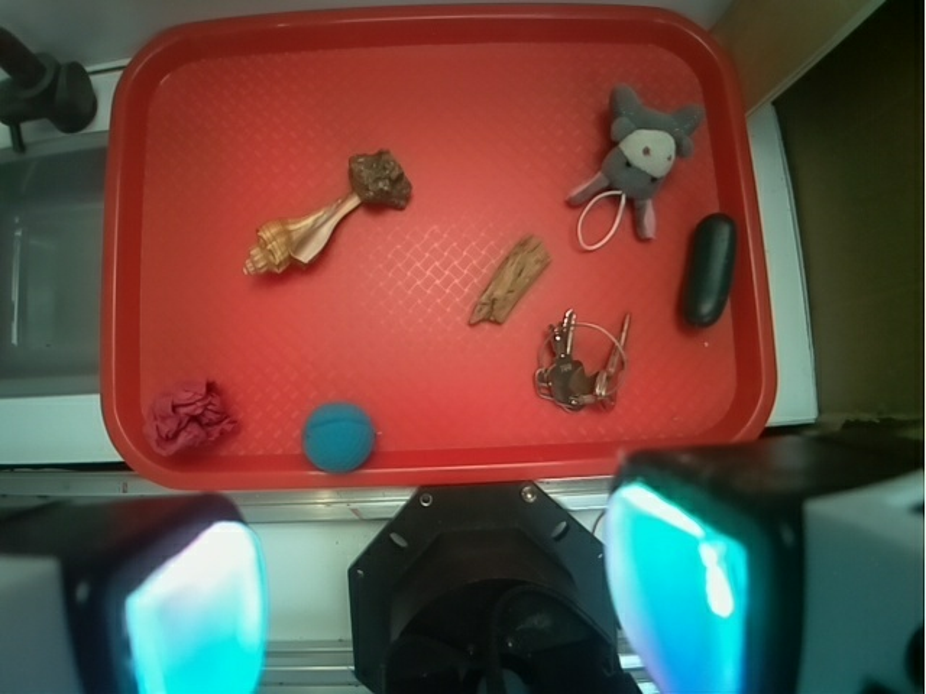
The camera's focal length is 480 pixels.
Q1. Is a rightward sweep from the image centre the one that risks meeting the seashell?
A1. no

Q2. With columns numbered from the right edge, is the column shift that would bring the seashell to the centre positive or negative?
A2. negative

